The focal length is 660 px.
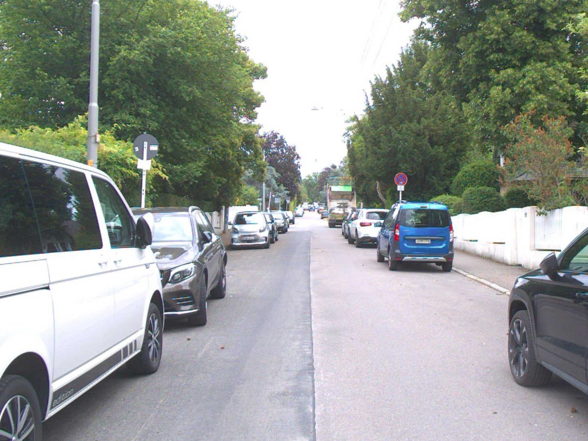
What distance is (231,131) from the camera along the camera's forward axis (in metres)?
27.1

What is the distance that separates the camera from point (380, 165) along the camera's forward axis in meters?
42.0

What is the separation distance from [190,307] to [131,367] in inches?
98.9

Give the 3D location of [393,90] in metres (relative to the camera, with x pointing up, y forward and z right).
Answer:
(8.25, 43.08, 6.61)

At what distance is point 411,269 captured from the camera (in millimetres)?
17865

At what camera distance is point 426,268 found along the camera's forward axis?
18593 mm

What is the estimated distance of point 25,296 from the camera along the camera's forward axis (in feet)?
12.1

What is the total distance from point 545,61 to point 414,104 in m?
16.0

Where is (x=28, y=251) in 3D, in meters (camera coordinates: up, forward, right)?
(-0.17, 3.83, -1.51)

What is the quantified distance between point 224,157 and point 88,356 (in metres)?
30.4

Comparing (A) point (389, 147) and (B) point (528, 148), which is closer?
(B) point (528, 148)

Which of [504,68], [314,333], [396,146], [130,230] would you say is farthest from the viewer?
[396,146]

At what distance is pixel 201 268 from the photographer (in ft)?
29.7

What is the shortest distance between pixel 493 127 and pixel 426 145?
53.6 feet

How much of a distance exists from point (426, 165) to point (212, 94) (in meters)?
21.3

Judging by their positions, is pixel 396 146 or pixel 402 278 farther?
pixel 396 146

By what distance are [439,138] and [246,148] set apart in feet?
43.7

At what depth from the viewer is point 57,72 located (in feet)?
70.2

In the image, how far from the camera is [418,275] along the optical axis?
16107 millimetres

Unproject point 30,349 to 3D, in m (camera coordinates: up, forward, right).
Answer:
(-0.66, 3.65, -1.42)

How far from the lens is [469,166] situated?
129ft

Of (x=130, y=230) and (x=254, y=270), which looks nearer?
(x=130, y=230)

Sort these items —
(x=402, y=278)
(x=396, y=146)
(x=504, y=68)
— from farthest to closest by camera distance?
(x=396, y=146)
(x=504, y=68)
(x=402, y=278)
